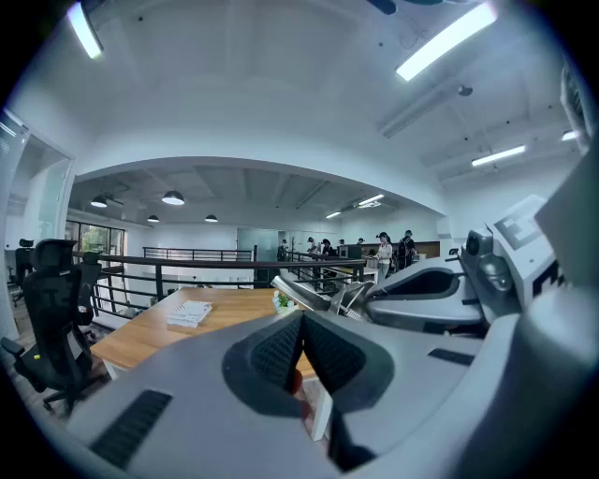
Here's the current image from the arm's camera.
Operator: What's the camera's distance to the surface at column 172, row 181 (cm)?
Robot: 365.5 cm
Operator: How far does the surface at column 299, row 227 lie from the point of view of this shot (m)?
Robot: 6.029 m
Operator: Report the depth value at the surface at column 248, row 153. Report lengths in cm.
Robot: 140.2 cm
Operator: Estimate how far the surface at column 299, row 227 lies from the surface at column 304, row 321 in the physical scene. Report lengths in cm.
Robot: 595.6 cm
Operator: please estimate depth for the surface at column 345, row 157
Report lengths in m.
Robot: 1.797 m
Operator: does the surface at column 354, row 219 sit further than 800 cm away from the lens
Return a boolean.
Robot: False
